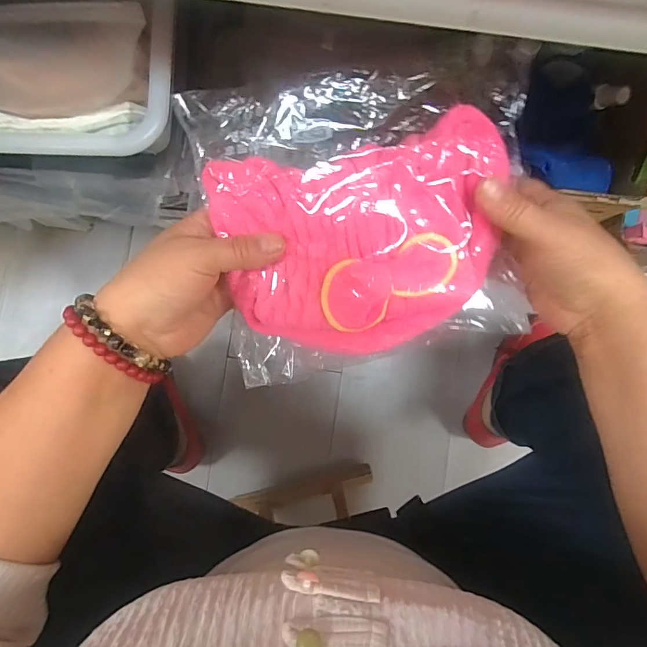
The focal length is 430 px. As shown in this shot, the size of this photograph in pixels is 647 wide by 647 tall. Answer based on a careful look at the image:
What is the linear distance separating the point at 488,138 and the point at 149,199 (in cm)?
30.7

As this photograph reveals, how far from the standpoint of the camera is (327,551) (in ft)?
1.092

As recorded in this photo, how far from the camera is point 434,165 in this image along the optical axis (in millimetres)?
283

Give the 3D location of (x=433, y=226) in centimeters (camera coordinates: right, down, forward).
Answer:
(7.4, -6.5, 29.2)

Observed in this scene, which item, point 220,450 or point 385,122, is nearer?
point 385,122

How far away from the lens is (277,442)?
73.8 cm

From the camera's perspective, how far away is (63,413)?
25.3 centimetres

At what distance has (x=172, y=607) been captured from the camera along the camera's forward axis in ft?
0.743

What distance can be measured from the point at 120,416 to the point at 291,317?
0.422ft

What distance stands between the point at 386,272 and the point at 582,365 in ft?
0.473

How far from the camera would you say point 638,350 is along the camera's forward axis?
0.850ft

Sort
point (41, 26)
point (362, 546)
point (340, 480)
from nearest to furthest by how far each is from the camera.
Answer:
point (41, 26)
point (362, 546)
point (340, 480)

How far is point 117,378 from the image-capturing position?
27.4 centimetres

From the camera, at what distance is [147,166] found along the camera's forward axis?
40.3cm

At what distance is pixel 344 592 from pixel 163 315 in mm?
187

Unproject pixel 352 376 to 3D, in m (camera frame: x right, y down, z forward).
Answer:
(0.049, 0.091, 0.747)

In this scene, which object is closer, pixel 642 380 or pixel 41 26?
pixel 642 380

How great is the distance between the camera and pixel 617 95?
41.5 cm

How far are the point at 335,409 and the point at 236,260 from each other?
1.664ft

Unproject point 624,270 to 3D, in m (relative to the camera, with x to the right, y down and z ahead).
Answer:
(0.182, -0.032, 0.262)

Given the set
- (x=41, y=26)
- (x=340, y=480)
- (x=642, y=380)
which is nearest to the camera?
(x=642, y=380)

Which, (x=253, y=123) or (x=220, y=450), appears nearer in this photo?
(x=253, y=123)
